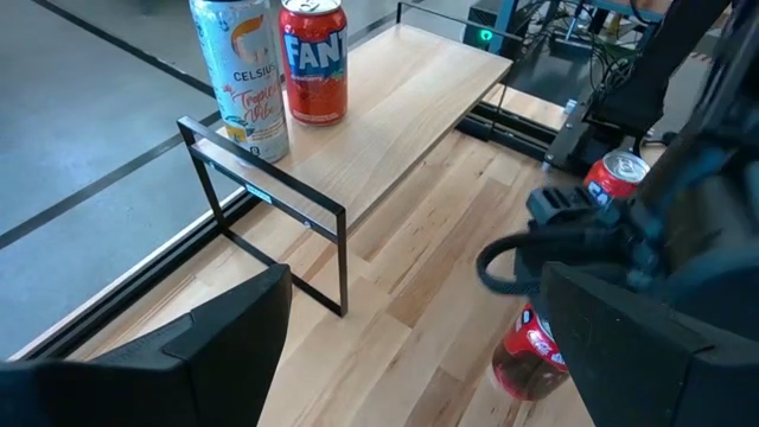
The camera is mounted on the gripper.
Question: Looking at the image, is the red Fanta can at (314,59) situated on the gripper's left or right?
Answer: left

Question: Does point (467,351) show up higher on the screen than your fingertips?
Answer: nope

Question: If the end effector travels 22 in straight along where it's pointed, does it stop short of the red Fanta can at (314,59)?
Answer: nope

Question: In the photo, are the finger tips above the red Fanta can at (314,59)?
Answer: nope

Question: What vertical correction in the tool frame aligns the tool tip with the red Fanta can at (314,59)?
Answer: 2.8 in up

